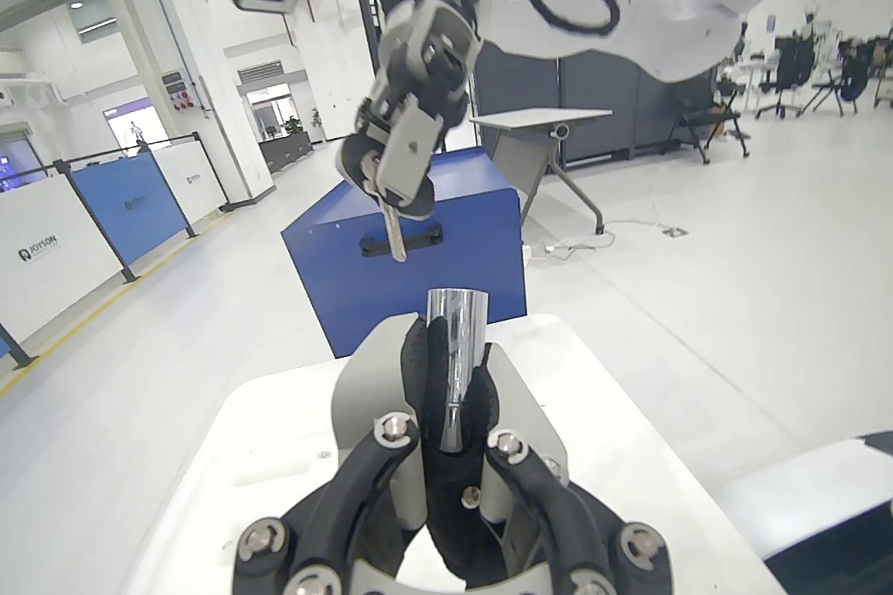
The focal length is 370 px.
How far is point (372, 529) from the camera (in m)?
0.077
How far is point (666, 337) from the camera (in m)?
1.544
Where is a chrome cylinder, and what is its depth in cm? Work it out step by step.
Position in the image: (462, 309)
Edges: (451, 452), (458, 288)
Apparent size = sqrt((458 - 451)^2 + (452 - 288)^2) = 164 px
True size ≈ 4.9 cm
Distance from the camera = focal length * true size / apparent size = 370 * 4.9 / 164 = 11.1 cm
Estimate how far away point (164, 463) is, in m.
1.403
